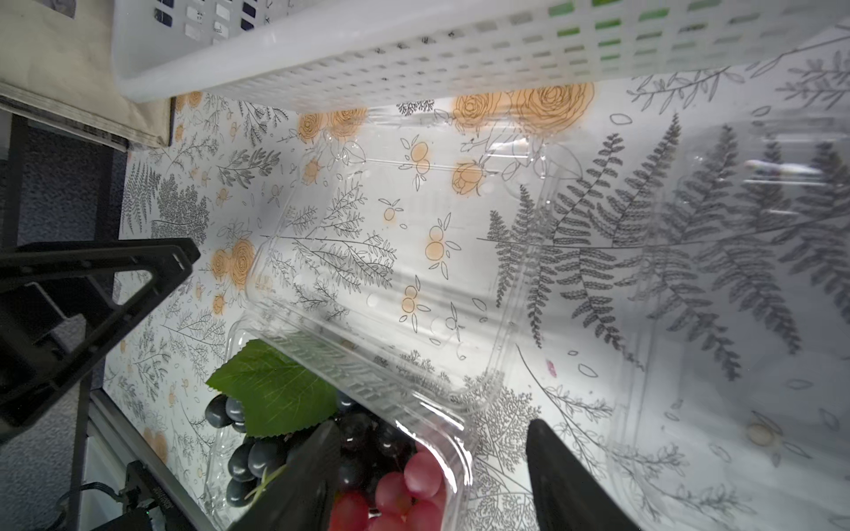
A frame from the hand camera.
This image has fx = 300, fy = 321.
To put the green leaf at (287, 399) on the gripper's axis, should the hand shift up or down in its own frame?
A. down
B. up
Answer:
A
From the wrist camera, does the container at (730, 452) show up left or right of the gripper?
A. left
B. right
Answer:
B
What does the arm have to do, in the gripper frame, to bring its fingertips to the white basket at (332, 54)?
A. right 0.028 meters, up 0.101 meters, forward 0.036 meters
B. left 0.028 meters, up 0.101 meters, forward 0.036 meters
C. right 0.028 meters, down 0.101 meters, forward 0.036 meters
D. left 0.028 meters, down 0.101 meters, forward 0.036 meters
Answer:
B
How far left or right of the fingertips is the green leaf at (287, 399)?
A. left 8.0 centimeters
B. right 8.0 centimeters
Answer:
A
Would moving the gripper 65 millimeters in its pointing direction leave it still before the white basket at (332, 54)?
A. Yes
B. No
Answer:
B
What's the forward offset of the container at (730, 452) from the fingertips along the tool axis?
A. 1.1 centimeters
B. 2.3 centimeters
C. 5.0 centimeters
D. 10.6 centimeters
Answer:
A
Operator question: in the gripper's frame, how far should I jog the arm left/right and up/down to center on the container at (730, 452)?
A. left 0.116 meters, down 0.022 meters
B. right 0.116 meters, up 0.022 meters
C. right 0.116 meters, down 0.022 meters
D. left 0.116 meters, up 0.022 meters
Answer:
C
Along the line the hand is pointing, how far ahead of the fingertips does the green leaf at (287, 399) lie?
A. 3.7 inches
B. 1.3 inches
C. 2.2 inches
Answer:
C
